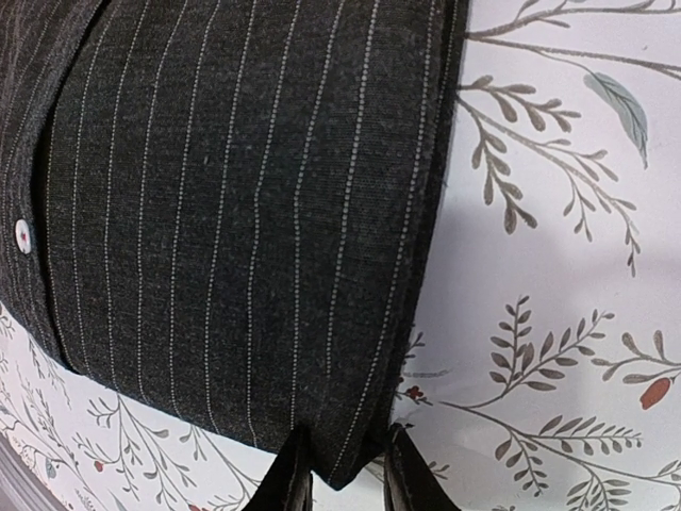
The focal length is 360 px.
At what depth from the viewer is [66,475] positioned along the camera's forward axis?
0.541 feet

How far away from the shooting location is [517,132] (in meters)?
0.079

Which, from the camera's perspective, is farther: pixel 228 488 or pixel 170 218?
pixel 228 488

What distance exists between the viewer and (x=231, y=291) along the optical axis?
9.2 centimetres

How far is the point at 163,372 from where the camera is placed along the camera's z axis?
10.2 cm

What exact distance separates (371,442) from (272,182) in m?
0.076

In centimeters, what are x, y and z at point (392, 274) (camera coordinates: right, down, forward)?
(1.1, 0.5, 8.1)

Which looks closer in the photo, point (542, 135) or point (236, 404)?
point (542, 135)

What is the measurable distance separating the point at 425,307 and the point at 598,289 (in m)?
0.046

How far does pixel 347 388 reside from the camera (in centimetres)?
8.8

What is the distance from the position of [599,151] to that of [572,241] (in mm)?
24

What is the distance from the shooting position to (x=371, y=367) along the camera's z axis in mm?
86

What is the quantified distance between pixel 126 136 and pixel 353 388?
9.3cm

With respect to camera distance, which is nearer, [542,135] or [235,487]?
[542,135]

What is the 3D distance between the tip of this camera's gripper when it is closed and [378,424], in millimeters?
10

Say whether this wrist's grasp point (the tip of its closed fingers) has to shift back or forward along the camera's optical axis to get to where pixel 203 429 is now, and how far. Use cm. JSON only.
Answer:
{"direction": "forward", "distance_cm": 2.2}

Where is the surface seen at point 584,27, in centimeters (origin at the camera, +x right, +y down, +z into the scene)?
(6.5, -6.1, 6.9)

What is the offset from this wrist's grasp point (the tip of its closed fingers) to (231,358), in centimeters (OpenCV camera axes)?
(-3.2, -2.3, 0.2)

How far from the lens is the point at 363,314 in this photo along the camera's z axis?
0.084m

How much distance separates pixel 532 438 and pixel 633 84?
10.0 cm

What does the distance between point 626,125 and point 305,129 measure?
8.2 centimetres

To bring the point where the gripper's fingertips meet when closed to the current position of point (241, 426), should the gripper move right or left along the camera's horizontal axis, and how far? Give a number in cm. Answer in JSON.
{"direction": "left", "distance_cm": 3.3}

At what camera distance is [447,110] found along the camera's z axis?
84 mm

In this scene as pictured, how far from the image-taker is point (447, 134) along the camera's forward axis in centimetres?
8.4

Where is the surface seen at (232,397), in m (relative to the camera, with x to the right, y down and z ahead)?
(-0.032, 0.042, 0.098)
